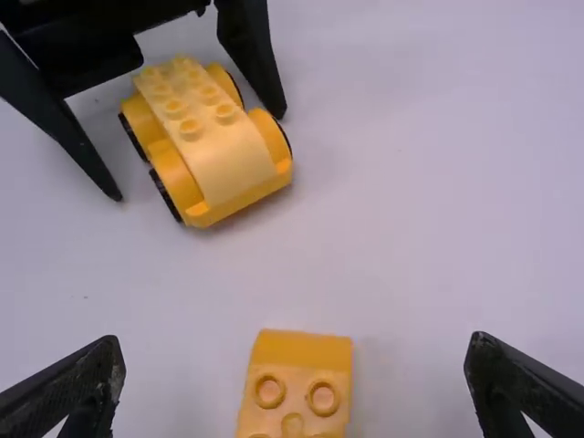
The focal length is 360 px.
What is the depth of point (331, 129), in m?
0.202
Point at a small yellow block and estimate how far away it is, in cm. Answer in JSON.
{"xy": [297, 366], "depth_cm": 10.9}
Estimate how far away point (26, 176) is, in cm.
19.4
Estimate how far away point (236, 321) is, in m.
0.142
